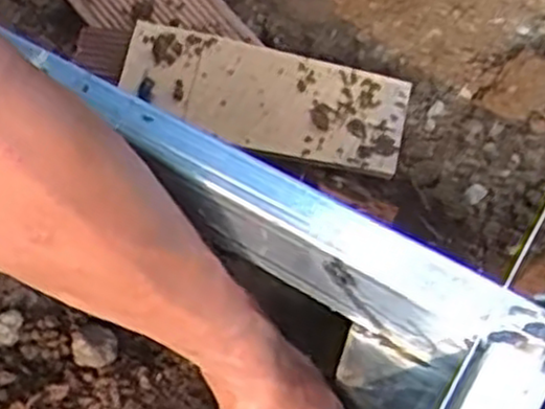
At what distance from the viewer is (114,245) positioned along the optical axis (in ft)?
1.085

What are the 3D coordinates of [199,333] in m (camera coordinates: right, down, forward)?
(-0.037, 0.065, 0.387)

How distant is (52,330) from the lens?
0.443m

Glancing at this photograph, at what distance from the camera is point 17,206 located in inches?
11.63

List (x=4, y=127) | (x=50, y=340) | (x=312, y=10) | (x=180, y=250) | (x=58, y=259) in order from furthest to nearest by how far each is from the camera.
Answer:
1. (x=312, y=10)
2. (x=50, y=340)
3. (x=180, y=250)
4. (x=58, y=259)
5. (x=4, y=127)

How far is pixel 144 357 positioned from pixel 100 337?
0.101ft

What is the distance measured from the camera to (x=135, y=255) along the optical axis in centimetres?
34.1

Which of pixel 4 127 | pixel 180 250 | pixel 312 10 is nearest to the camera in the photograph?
pixel 4 127

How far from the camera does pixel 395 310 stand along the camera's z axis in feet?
1.243

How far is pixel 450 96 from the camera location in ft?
1.728

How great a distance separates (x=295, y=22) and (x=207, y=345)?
0.275 meters

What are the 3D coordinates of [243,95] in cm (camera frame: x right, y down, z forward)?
(-1.9, -7.0, 49.9)

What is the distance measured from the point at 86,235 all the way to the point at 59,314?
0.152 metres

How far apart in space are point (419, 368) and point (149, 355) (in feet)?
0.502

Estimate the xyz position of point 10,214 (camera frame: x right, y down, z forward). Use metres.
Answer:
(-0.104, 0.004, 0.297)

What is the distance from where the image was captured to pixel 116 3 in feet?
1.802

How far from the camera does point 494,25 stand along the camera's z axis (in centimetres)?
56.6

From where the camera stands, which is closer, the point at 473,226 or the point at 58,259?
the point at 58,259

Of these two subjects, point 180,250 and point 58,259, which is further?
point 180,250

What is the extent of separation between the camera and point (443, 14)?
571 mm

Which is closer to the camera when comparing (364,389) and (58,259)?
(58,259)

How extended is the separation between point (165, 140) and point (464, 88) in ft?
0.741

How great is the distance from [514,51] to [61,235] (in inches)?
14.17
